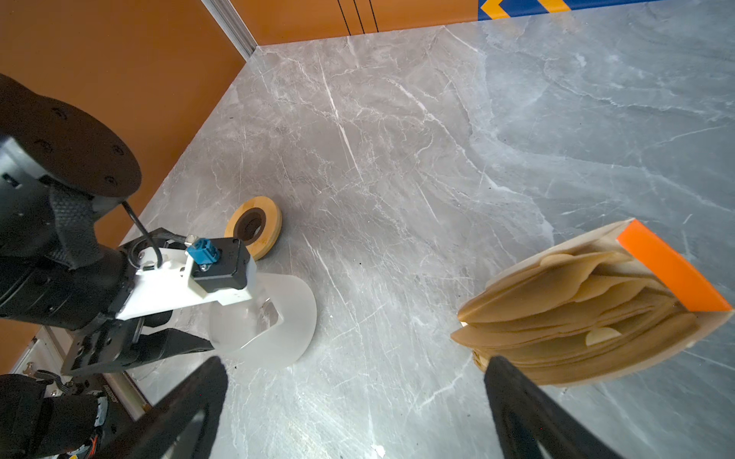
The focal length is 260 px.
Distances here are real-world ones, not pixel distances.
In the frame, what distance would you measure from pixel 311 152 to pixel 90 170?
1.089 ft

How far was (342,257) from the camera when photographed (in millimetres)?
341

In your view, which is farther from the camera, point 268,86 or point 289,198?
point 268,86

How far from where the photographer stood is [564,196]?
275 millimetres

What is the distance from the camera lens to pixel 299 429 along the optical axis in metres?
0.274

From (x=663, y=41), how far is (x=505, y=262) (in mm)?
320

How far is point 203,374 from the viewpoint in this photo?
0.081m

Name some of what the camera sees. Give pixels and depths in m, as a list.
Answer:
- filter packet (576,310): 0.167 m

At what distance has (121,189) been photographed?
0.147 meters

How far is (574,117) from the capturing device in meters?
0.307

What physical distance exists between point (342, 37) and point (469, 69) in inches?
12.42

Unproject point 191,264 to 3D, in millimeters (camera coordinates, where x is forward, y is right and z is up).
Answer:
(178, -115, -28)

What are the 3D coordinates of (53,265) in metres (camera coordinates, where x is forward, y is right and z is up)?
(0.162, -0.192, -0.026)

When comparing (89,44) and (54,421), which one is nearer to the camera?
(54,421)

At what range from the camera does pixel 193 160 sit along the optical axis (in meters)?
0.585

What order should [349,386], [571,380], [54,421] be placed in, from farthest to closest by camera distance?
[54,421] > [349,386] > [571,380]

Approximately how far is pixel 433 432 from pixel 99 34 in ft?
2.678

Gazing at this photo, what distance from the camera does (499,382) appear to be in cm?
8.7
